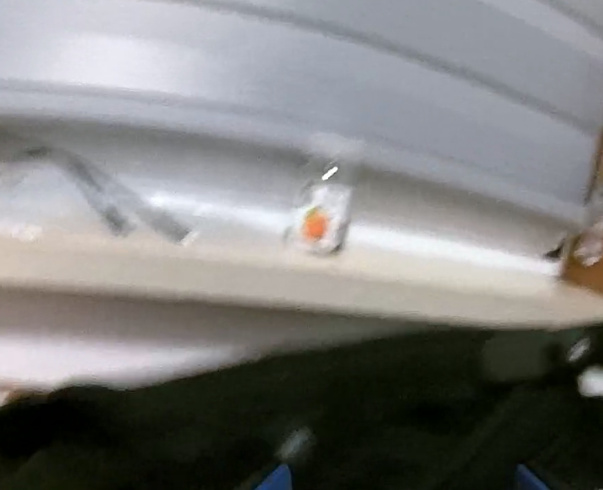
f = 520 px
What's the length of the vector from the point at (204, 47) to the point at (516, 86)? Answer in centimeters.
~29.7 cm
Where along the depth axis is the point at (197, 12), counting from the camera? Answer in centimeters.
It's roughly 38.6 cm from the lens.
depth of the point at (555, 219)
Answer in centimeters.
The depth is 51.8 cm.
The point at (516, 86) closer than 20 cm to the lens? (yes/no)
No
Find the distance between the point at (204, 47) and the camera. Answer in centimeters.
I'd estimate 39.4 cm.
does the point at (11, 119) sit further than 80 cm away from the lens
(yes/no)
No
